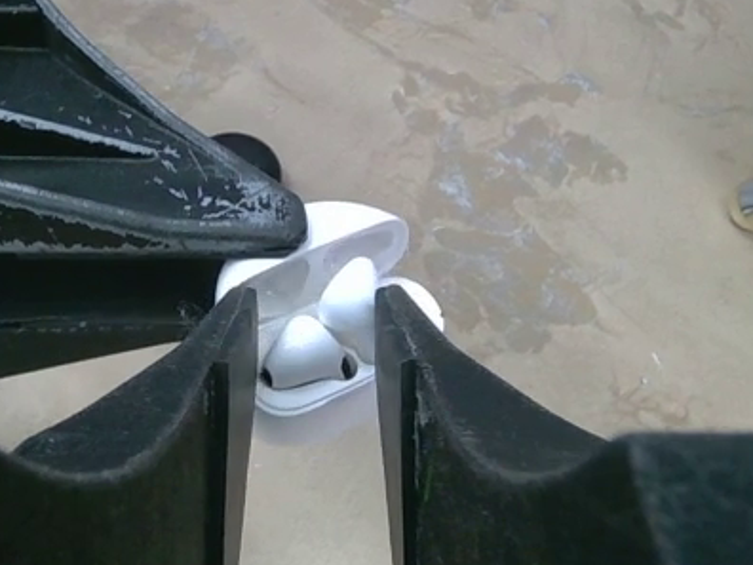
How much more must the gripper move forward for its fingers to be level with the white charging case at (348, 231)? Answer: ~1.5 cm
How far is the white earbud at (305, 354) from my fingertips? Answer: ~1.1 cm
